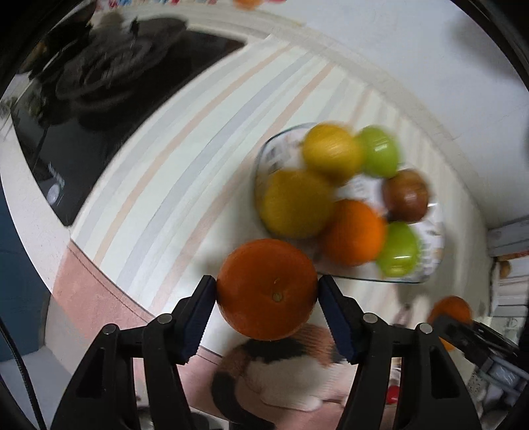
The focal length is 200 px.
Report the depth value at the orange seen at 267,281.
0.096 metres.
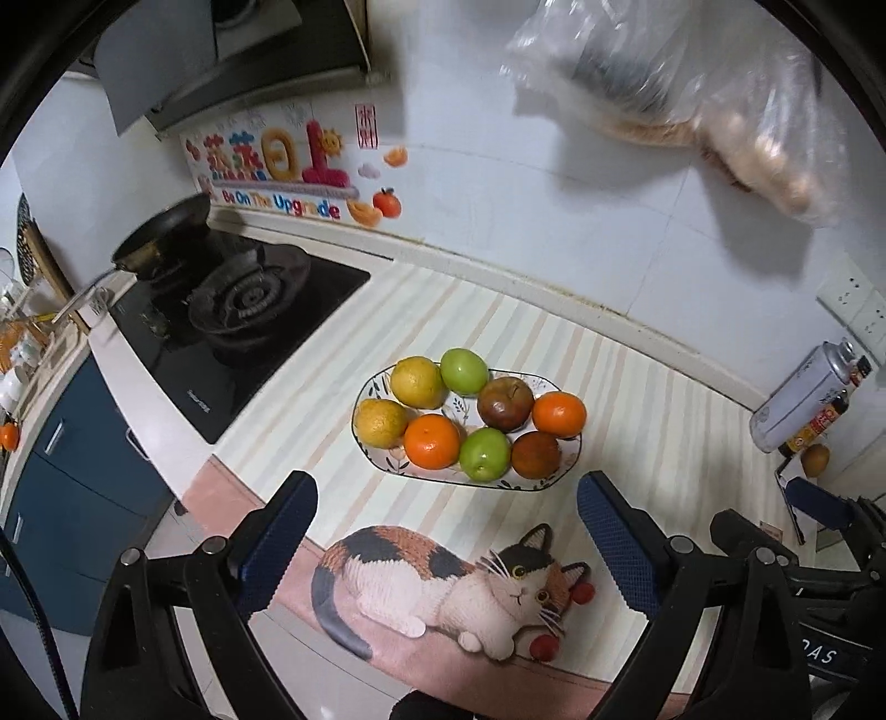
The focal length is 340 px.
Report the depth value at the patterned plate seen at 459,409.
0.433 metres.
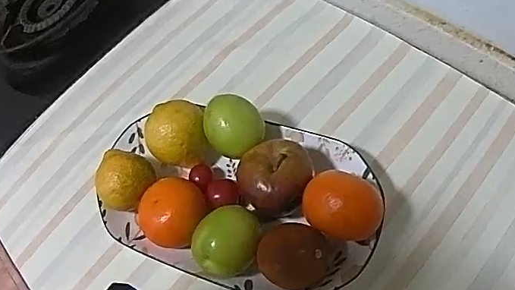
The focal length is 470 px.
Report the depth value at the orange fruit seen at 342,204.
0.353 metres.
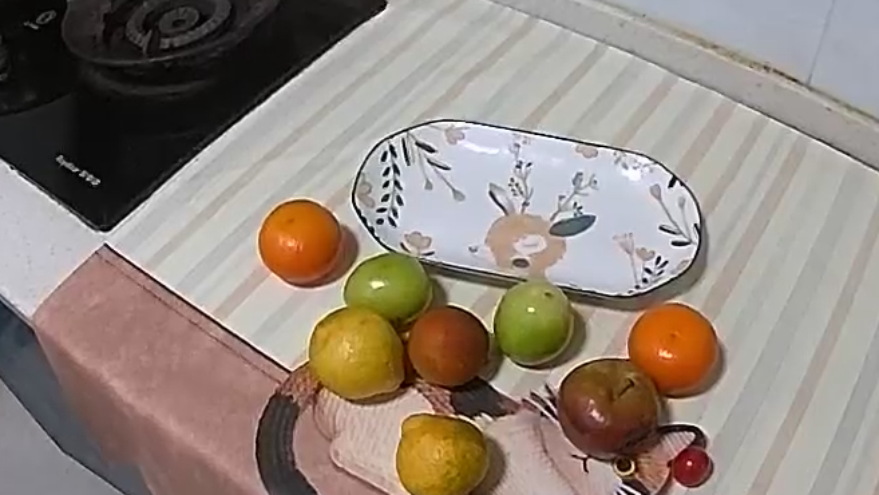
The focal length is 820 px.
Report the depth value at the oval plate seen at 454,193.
0.679 metres.
